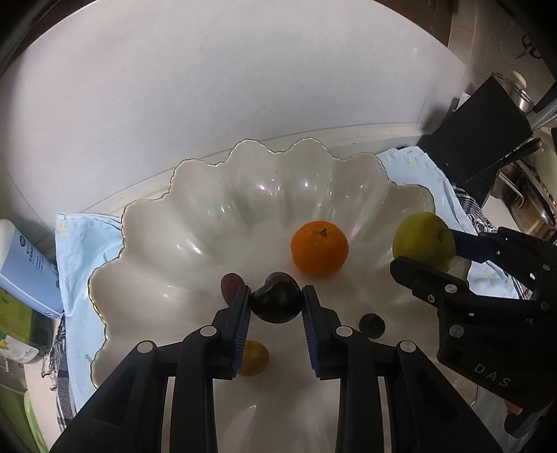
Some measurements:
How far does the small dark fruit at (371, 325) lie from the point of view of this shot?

13.9cm

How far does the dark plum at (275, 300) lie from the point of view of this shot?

10.6cm

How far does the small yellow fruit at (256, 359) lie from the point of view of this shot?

12.3cm

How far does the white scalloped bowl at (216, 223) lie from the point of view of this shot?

18.9cm

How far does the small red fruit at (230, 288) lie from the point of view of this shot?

15.7cm

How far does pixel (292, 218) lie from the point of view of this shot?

20.6cm

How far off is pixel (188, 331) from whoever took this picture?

14.3cm

